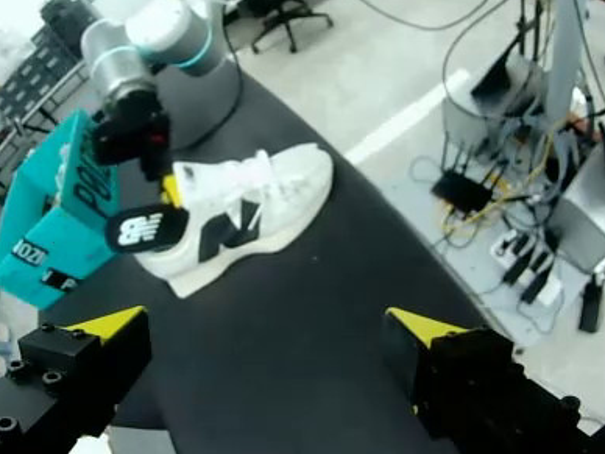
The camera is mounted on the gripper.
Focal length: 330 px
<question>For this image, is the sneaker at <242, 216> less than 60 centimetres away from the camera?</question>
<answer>yes</answer>
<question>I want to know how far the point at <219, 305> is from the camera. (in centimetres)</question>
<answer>42.1 centimetres</answer>
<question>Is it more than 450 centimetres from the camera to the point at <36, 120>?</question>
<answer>no</answer>
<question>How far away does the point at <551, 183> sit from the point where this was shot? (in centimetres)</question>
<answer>86.4 centimetres</answer>
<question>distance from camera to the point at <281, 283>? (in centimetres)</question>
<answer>40.8 centimetres</answer>
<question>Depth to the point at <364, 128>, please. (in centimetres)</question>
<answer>152.0 centimetres</answer>
